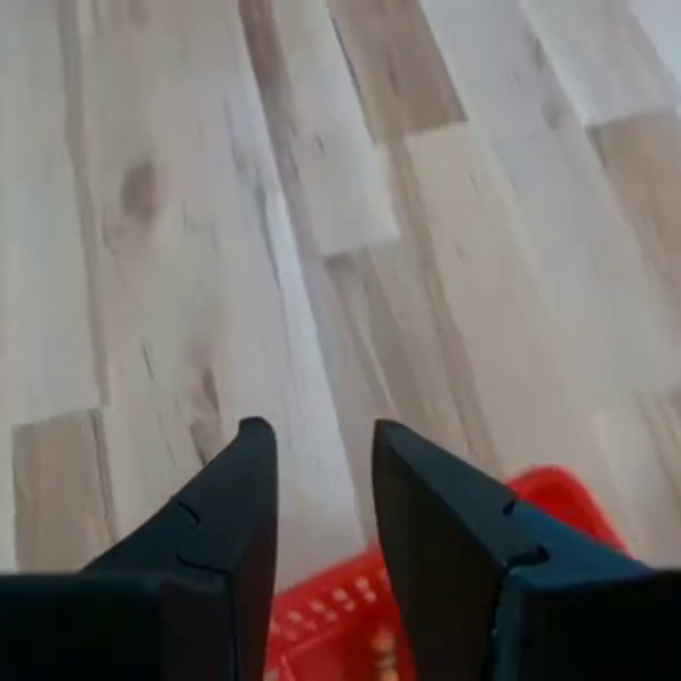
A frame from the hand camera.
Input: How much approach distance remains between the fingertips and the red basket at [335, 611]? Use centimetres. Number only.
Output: 5.9
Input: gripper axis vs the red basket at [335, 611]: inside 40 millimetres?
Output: no
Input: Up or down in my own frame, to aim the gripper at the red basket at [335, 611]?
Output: down
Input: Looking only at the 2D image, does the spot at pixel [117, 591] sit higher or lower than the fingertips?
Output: lower
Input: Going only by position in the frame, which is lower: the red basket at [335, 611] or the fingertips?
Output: the red basket at [335, 611]
